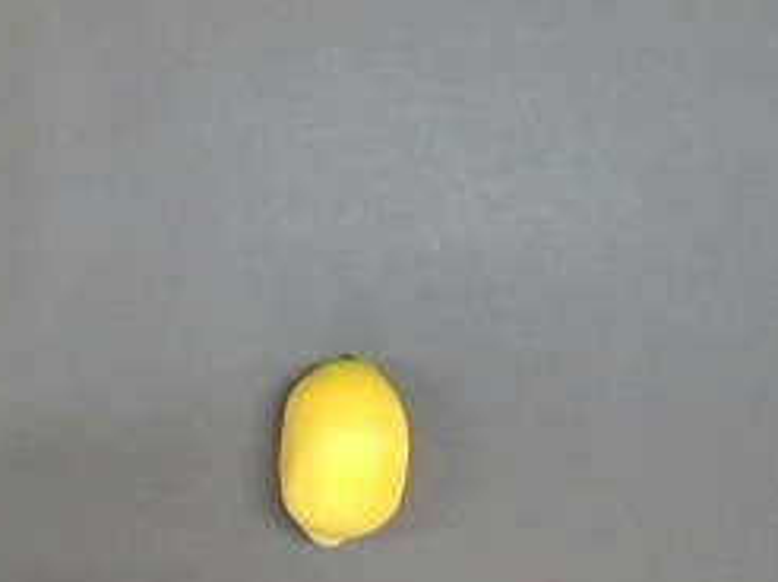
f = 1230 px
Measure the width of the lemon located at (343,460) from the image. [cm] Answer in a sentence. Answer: The estimated width of the lemon located at (343,460) is 5.9 cm.
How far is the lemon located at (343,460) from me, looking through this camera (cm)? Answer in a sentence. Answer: The depth of the lemon located at (343,460) is 55.9 cm.
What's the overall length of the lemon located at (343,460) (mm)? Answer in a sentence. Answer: Tip to tip, the lemon located at (343,460) measures about 84 mm.
